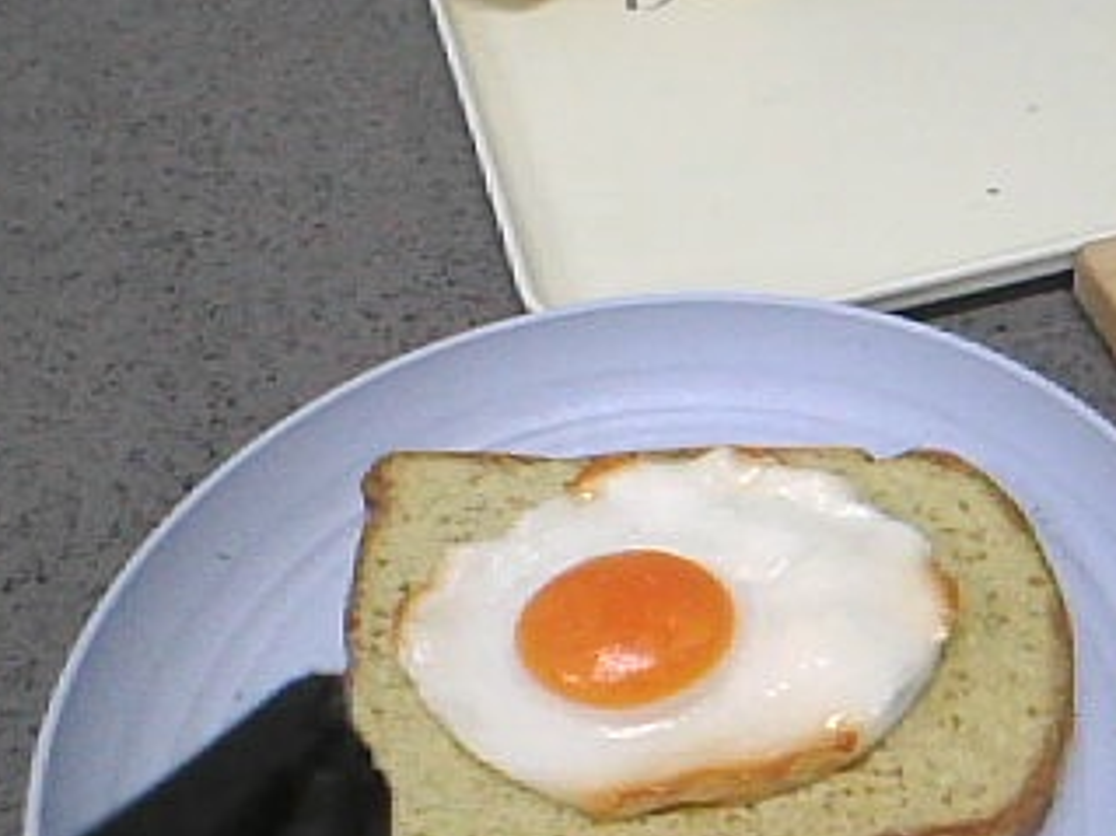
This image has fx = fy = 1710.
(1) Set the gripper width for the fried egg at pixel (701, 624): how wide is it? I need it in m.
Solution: 0.092 m
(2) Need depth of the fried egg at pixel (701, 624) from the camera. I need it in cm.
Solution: 31.9 cm
